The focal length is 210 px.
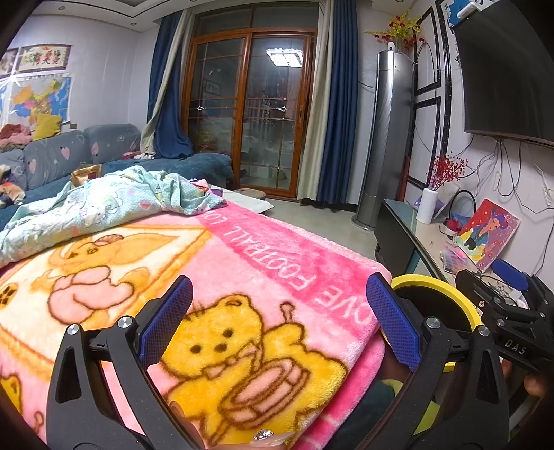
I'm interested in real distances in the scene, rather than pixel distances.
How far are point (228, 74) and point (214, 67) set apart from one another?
25.6 centimetres

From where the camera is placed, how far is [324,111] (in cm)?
188.1

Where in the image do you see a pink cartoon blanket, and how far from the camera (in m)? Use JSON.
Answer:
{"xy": [242, 277], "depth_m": 0.329}

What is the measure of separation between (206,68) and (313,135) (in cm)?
174.5

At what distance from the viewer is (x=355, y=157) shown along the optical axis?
211.4cm

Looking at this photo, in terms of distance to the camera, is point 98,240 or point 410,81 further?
point 410,81

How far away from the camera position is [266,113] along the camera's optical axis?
2383 millimetres

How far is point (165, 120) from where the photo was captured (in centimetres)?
217.3

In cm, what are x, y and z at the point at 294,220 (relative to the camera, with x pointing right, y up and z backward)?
(16.8, -0.2, -198.5)

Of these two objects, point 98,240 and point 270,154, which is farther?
point 270,154

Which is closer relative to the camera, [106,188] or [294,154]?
[106,188]

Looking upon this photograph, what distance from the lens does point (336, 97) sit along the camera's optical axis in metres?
1.799

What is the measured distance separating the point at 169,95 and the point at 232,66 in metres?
0.870

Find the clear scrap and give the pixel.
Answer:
(266, 438)

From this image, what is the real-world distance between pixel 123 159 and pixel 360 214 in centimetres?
276.4

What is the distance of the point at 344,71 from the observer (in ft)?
5.523

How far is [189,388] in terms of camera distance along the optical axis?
147mm

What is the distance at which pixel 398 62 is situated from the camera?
1.299 m

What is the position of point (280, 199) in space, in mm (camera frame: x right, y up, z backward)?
(50, 242, -2501)
